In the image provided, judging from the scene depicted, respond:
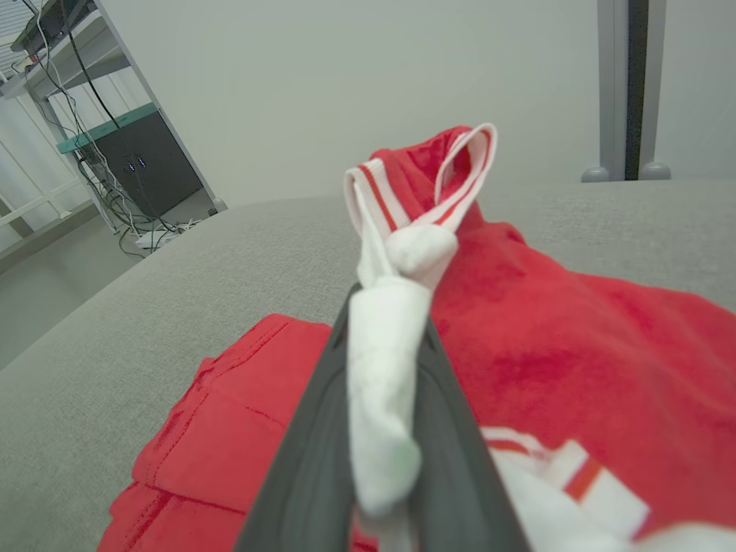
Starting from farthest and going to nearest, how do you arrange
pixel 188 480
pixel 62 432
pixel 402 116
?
pixel 402 116
pixel 62 432
pixel 188 480

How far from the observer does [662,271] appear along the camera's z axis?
0.214 m

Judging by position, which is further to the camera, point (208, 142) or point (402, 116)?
point (208, 142)

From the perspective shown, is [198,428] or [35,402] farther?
[35,402]

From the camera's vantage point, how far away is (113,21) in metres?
0.857

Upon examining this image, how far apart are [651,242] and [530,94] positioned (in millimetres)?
394

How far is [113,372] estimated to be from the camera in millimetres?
312

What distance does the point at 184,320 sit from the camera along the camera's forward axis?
0.349m

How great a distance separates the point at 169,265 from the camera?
484mm

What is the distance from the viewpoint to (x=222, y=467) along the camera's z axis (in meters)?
0.189

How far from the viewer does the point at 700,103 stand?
17.72 inches

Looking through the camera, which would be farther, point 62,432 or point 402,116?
point 402,116

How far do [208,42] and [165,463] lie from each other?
2.733 feet

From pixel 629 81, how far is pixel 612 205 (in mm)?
304

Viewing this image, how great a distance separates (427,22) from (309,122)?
1.018 feet

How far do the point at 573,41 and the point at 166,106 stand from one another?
906 millimetres

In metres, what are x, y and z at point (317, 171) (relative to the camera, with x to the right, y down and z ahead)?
(-0.113, -0.235, 0.851)

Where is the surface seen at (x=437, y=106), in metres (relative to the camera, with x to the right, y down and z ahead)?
(0.116, -0.284, 0.623)

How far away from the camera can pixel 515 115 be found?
571mm

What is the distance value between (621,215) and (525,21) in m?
0.363

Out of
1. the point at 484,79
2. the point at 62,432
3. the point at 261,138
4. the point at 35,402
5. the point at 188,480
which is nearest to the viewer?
the point at 188,480

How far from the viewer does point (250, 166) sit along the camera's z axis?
0.950 m

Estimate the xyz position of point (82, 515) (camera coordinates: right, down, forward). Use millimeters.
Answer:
(-158, 133, 210)
